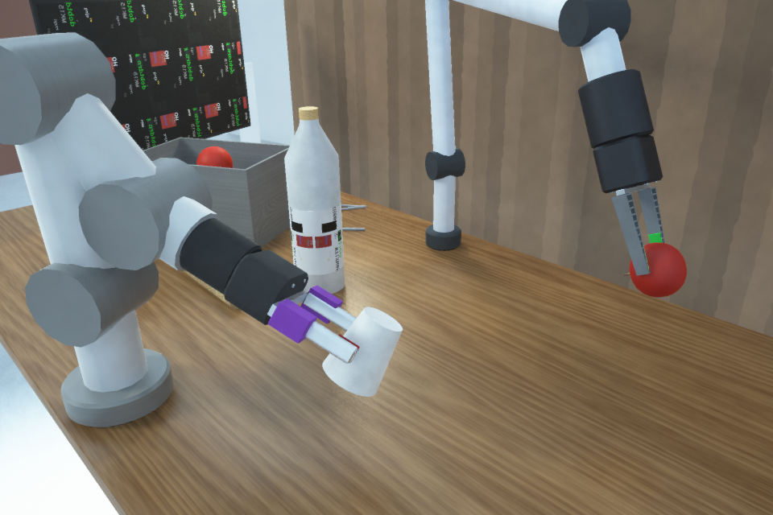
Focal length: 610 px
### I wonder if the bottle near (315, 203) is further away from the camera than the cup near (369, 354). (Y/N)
Y

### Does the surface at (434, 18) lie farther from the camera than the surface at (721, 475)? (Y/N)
Y

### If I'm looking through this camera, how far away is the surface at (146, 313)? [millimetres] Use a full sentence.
In camera coordinates, the surface at (146, 313) has a depth of 999 mm.

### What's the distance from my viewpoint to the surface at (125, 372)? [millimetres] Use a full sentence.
The surface at (125, 372) has a depth from the camera of 749 mm.

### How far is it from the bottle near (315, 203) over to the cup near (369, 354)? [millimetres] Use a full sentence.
The distance separating the bottle near (315, 203) and the cup near (369, 354) is roughly 405 mm.

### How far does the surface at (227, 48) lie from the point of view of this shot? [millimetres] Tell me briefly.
The camera depth at the surface at (227, 48) is 1664 mm.

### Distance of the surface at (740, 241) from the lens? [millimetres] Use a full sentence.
In this image, the depth of the surface at (740, 241) is roughly 1091 mm.

